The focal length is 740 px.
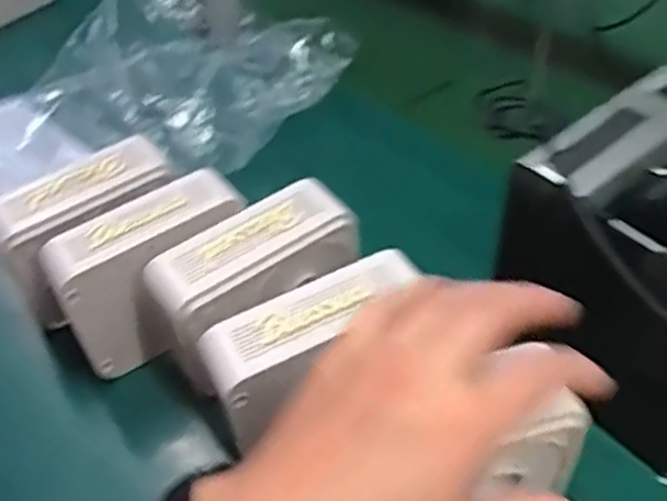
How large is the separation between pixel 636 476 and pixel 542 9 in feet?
2.025

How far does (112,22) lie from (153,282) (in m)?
0.341

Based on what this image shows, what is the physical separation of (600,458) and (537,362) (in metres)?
0.175

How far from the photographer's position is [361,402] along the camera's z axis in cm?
26.6

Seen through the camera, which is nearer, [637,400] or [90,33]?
[637,400]

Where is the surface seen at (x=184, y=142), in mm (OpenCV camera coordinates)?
(-116, -85, 575)

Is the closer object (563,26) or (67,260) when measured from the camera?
(67,260)

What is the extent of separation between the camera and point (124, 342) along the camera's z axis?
46.4 centimetres

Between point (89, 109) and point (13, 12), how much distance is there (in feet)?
0.815

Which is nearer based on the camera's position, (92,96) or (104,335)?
(104,335)

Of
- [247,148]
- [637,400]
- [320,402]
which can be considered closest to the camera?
[320,402]

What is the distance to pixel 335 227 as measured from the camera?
43.7 centimetres

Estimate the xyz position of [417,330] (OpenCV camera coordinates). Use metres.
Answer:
(0.033, 0.031, 0.294)

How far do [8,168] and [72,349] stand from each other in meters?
0.218

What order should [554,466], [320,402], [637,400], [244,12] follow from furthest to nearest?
[244,12] → [637,400] → [554,466] → [320,402]

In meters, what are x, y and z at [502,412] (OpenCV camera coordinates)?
(0.060, 0.058, 0.267)

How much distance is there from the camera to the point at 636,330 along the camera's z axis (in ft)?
1.358

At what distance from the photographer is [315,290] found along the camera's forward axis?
39.8cm

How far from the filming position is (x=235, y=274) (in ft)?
1.355

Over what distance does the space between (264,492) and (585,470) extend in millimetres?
236

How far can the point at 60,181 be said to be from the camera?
47.1 centimetres

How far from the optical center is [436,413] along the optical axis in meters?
0.255

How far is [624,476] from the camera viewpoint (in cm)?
42.0
